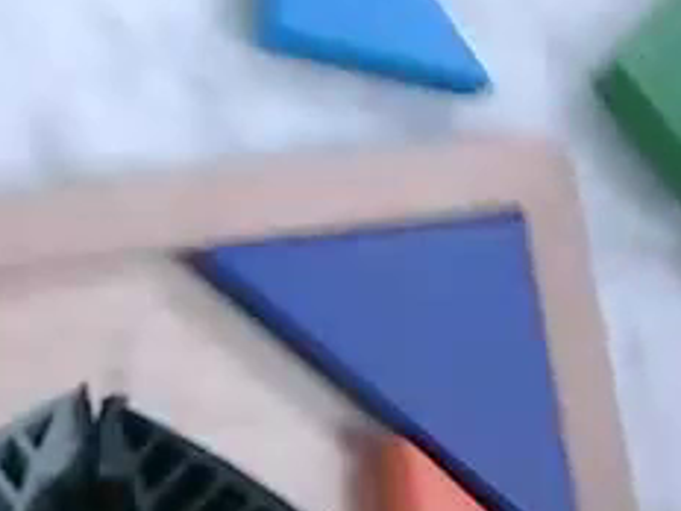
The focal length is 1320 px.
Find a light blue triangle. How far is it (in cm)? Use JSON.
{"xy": [341, 1], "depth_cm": 18.3}
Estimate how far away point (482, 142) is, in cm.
18.7
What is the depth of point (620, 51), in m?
0.192
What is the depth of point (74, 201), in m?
0.173
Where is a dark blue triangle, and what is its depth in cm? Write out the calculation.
Position in the image: (415, 315)
Opposite edges: (384, 422), (526, 250)
Span in the image = sqrt((526 - 384)^2 + (422 - 250)^2) = 223 px
Real span ≈ 3.2 cm
Depth = focal length * real span / span in the image = 1320 * 3.2 / 223 = 18.9 cm
